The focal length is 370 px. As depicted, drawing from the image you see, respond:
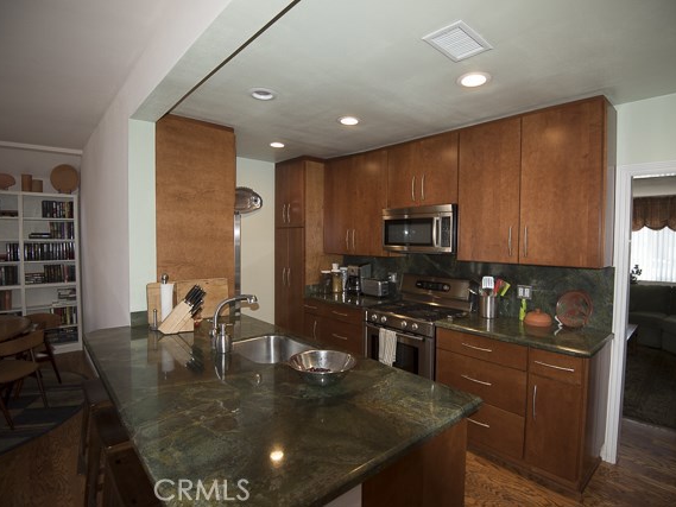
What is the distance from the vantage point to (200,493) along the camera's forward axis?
0.86 meters

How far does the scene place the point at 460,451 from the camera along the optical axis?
140cm

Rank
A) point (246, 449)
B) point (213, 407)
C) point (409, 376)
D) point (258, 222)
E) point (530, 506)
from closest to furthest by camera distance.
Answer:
1. point (246, 449)
2. point (213, 407)
3. point (409, 376)
4. point (530, 506)
5. point (258, 222)

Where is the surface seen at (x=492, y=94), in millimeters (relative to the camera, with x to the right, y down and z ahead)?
(946, -974, 2215)

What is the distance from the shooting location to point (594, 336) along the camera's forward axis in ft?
7.53

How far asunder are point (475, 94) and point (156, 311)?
2.42 metres

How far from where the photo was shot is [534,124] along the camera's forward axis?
245cm

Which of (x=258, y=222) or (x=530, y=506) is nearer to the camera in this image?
(x=530, y=506)

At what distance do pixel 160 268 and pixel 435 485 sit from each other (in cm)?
209

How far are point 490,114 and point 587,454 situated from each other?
89.4 inches

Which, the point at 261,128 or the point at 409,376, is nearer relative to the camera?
the point at 409,376

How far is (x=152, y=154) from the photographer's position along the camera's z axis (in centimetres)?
243

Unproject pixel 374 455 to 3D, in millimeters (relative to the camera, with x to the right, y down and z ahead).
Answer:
(102, 554, 1002)

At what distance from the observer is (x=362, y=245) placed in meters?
3.67

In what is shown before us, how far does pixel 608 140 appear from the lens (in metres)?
2.21

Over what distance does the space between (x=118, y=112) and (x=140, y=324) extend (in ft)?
4.80

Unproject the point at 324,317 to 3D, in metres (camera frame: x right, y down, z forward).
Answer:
(-0.13, 0.64, 3.68)

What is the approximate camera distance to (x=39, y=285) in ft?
15.1

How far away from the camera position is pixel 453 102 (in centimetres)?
237

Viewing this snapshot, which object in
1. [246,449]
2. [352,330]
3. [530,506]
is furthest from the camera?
[352,330]

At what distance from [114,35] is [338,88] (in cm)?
115

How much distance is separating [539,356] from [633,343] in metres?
4.14

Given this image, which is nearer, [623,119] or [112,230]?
[623,119]
